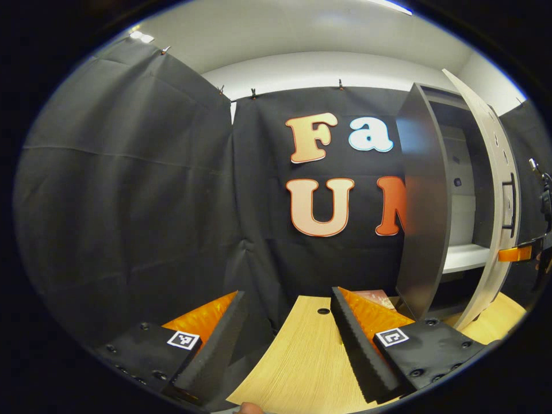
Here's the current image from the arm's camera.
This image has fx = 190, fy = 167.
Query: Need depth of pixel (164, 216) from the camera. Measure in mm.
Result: approximately 511 millimetres
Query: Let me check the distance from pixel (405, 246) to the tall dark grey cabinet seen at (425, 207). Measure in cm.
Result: approximately 23.5 centimetres
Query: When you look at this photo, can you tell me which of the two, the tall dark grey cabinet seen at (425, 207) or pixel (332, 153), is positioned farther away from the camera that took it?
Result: pixel (332, 153)
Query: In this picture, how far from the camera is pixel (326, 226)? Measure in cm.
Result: approximately 81.9 centimetres
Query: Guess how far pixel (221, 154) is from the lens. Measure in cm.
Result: approximately 84.7 centimetres
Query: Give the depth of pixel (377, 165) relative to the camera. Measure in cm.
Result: approximately 73.1 centimetres
